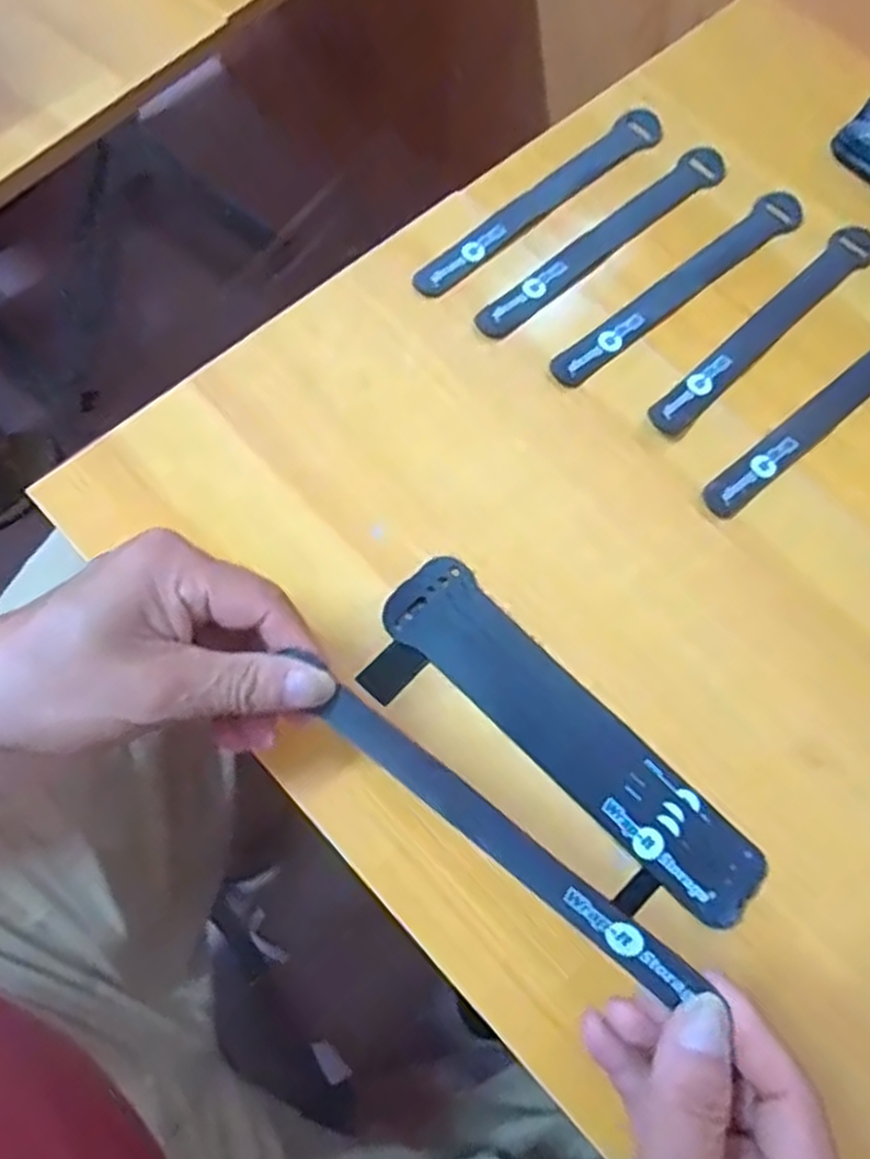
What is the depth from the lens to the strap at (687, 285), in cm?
45.6
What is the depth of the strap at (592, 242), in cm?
46.4
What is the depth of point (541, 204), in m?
0.469
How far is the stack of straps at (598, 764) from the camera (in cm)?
36.1
